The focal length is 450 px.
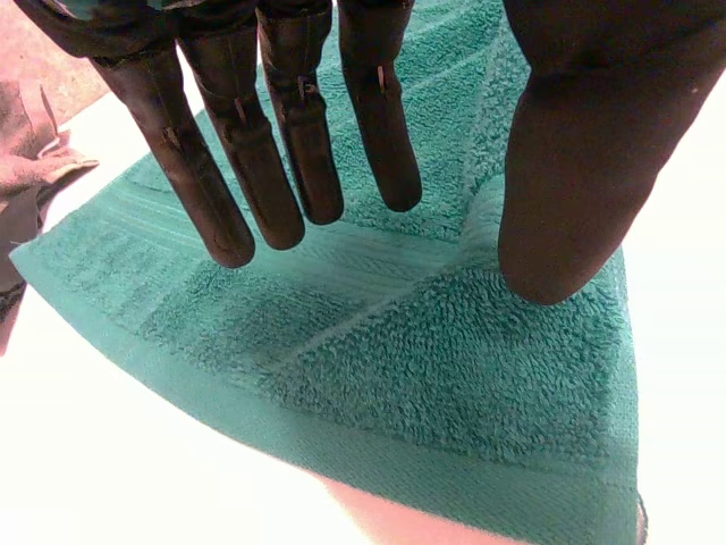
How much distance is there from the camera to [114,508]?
17.1 cm

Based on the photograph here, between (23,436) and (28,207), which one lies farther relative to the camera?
(28,207)

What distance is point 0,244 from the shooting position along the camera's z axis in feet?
1.131

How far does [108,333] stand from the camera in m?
0.236

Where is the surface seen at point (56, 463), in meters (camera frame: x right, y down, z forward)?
(-0.136, 0.083, 0.194)

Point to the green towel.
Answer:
(454,385)

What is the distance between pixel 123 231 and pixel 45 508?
0.181m

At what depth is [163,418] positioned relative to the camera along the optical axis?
0.190 meters

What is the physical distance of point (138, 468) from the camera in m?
0.179

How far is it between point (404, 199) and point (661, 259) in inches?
3.63

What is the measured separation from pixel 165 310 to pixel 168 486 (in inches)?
3.69

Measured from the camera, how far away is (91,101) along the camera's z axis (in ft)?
2.126

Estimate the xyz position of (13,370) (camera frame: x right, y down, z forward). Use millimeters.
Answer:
(-196, 53, 246)

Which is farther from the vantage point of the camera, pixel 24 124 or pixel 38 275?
pixel 24 124

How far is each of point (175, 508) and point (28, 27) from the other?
692mm

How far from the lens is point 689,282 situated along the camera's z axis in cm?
15.0

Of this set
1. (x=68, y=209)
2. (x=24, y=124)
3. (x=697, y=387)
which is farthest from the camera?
(x=24, y=124)

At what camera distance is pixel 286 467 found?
0.515ft
